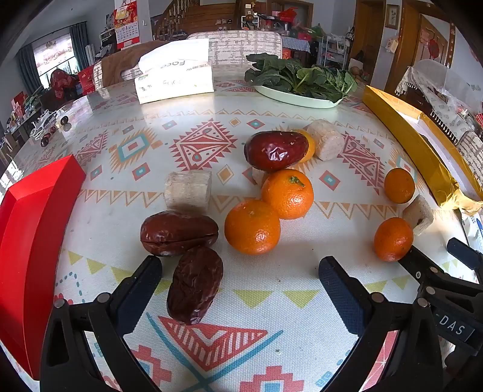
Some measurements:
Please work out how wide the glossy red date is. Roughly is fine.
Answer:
28 millimeters
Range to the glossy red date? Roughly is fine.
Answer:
118 millimeters
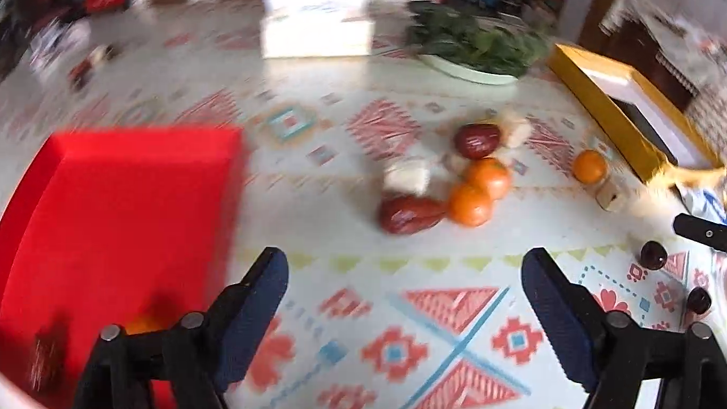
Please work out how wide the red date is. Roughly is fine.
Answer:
27 millimeters
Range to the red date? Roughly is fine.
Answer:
211 millimeters
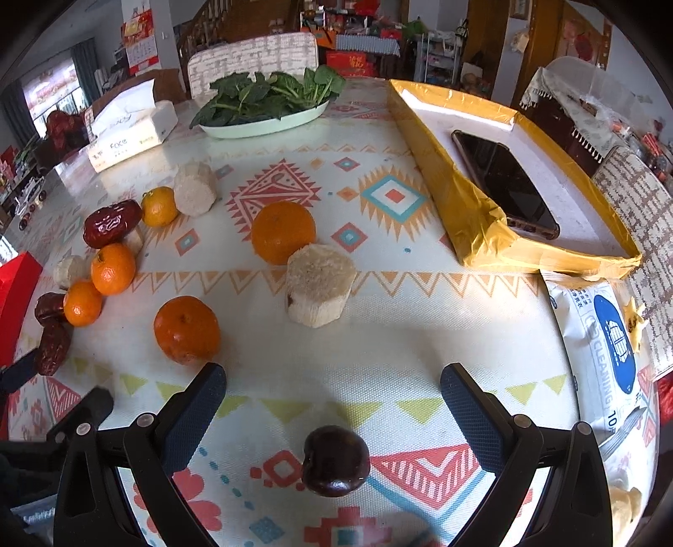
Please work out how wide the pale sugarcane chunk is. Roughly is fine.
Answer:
29 millimeters
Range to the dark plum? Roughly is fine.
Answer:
76 millimeters
